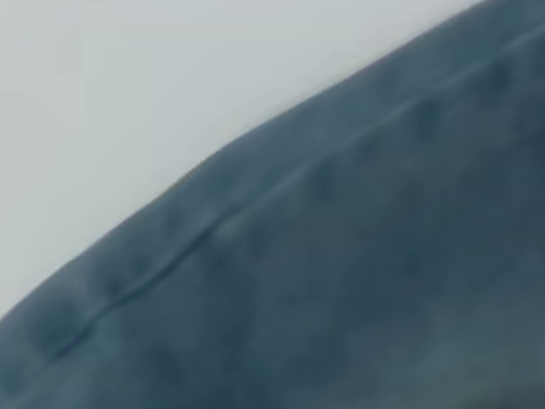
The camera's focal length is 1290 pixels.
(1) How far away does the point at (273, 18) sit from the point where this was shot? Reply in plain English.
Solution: 32.6cm, roughly.
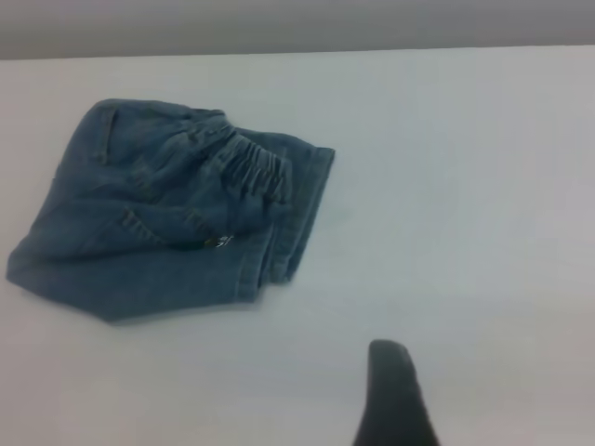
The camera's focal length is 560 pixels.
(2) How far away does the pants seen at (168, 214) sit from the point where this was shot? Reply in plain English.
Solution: 50.2cm, roughly.
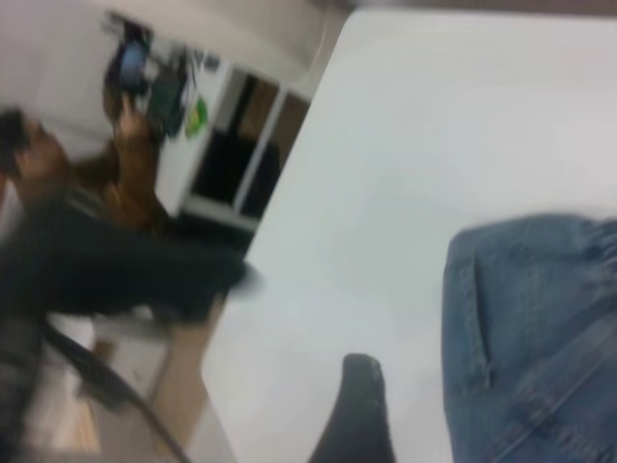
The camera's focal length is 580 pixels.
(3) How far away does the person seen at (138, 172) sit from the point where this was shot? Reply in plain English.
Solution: 190.0cm, roughly.
